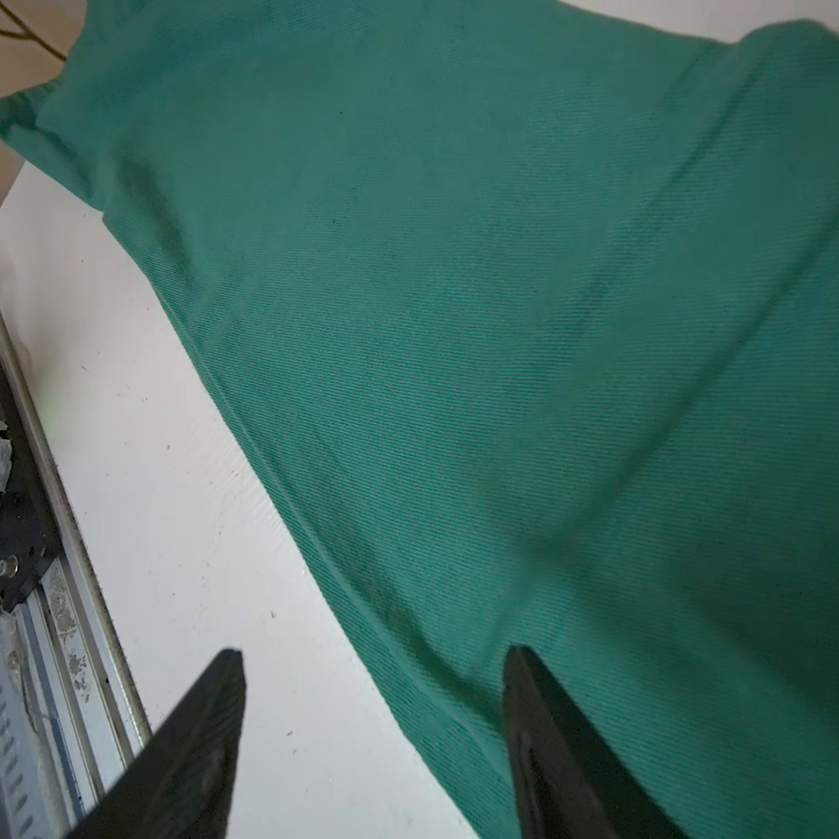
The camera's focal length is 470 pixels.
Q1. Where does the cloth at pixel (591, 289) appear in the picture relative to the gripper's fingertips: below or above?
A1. above

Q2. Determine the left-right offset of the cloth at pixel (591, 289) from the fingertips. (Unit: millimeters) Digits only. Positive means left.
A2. -81

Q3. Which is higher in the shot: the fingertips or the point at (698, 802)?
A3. the fingertips

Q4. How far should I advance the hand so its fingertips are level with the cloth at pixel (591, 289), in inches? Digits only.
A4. 4.1

